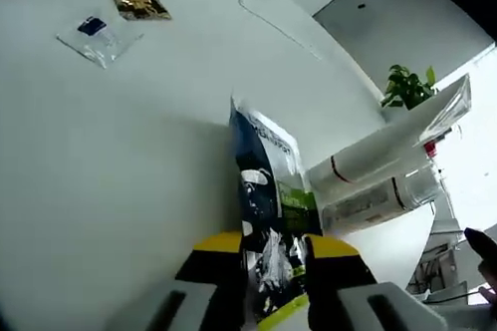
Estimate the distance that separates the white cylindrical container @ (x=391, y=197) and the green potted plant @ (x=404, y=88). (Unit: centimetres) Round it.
91 centimeters.

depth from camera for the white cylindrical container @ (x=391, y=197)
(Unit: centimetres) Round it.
15 centimeters.

